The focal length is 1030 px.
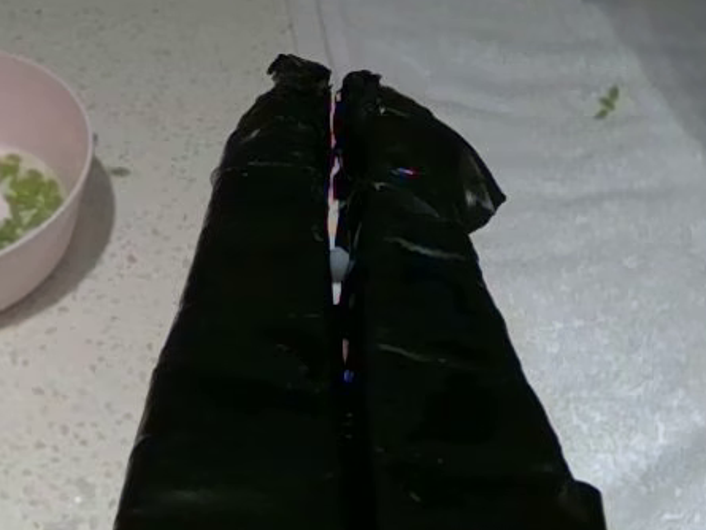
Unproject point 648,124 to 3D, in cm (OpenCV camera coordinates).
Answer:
(12.8, -6.1, 46.7)

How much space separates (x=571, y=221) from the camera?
0.427 metres

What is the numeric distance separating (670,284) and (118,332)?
0.208 m

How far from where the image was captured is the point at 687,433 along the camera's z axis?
366 mm

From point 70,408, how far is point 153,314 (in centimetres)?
4.8

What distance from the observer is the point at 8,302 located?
368 millimetres

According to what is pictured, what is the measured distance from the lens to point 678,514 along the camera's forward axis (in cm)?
34.5

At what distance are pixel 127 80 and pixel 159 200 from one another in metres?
0.077

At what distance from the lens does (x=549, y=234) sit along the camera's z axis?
0.422 meters

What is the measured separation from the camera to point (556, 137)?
18.09 inches

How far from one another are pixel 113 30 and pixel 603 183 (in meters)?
0.235

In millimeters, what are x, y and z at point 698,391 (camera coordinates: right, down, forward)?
(118, 43, 378)

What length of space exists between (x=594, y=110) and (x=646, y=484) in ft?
0.604

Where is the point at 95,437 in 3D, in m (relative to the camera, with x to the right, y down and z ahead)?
(-0.087, 0.058, 0.347)

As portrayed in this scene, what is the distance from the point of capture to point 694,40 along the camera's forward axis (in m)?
0.506

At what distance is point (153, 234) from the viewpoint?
0.407 metres

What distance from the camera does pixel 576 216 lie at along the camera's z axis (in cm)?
42.9
